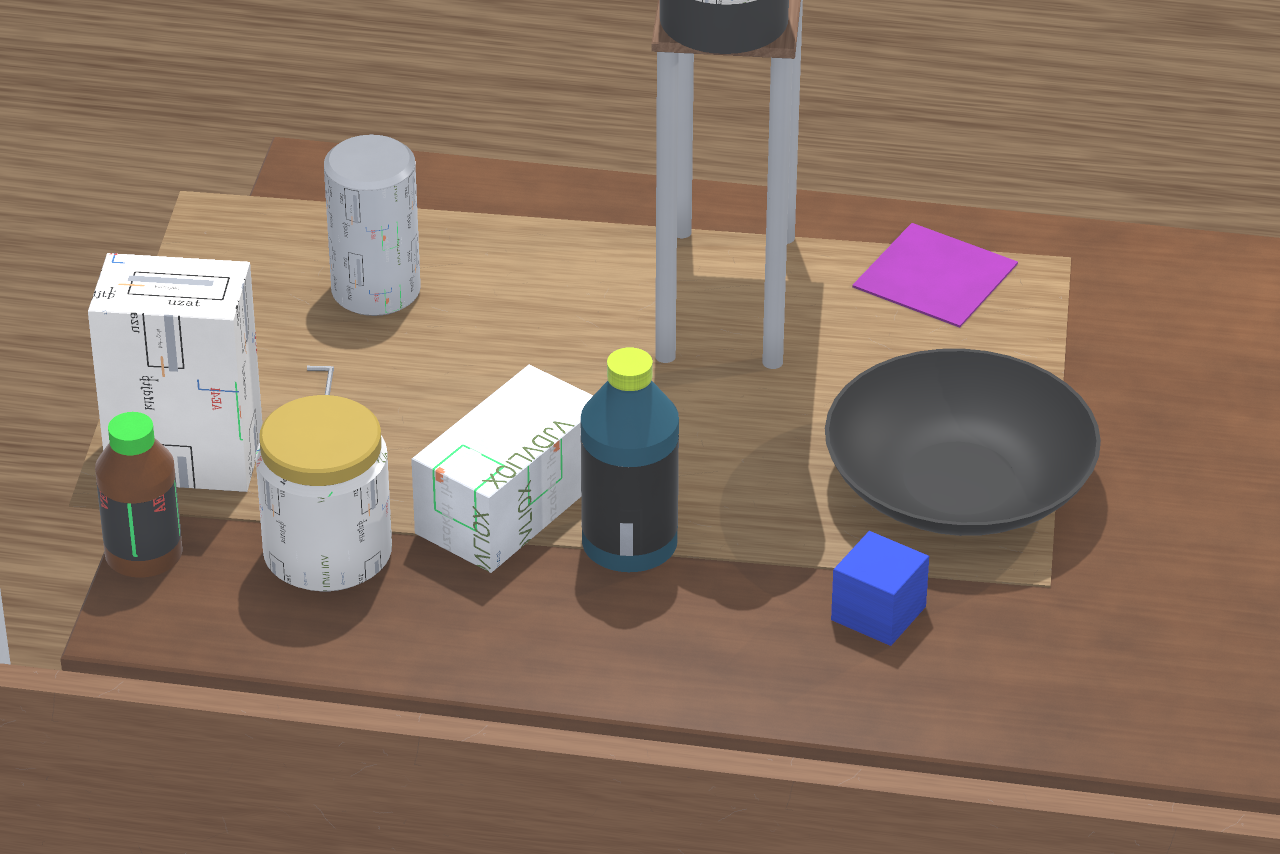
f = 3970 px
- Report the depth value at the hex key at pixel (329, 376). Report lengths in m. Leave out the unit.
= 2.86
- What distance separates the bowl at pixel (962, 440) from the camera (m)? Leave out the unit.
= 2.80
- Tell me the distance between the point at (127, 361) and the bottle at pixel (138, 499). Report lengths in m. Leave out the unit.
= 0.10
- Range to the box at pixel (181, 361) (m)? Leave out the unit.
= 2.69
- Let me know the depth of the bottle at pixel (138, 499). Report lengths in m. Leave out the unit.
= 2.65
